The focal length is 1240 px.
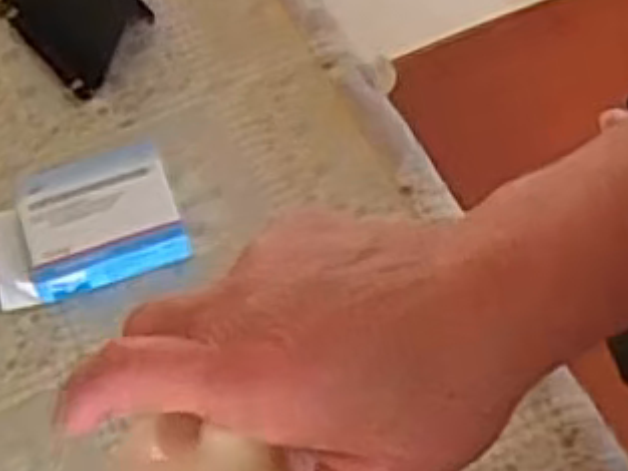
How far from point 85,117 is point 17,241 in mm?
88

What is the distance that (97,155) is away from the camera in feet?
2.10

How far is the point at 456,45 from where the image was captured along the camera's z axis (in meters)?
1.07

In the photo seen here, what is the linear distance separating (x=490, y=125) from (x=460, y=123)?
0.03 m

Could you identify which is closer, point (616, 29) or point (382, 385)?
point (382, 385)

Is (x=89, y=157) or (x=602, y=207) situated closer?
(x=602, y=207)

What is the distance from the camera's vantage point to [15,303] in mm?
618

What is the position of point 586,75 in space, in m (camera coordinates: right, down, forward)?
(0.232, -0.137, 1.061)

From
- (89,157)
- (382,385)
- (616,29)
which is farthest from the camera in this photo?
(616,29)

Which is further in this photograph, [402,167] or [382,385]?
[402,167]

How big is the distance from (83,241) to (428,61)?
52.4 cm

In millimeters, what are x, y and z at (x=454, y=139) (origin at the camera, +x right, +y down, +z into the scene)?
(117, -81, 1040)

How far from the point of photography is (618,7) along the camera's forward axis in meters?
1.11

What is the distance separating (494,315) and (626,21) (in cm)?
81.0

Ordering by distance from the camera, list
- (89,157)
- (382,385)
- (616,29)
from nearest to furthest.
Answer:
(382,385) < (89,157) < (616,29)

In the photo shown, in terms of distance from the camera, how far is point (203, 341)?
0.36 metres

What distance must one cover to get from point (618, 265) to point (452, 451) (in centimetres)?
7.2

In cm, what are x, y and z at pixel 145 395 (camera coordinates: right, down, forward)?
(-4.9, 4.7, 36.1)

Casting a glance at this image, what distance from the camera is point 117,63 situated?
2.280ft

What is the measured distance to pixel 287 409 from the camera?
0.35 meters

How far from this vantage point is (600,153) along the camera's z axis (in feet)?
1.23

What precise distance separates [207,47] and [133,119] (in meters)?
0.06

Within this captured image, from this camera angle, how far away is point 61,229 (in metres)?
0.62
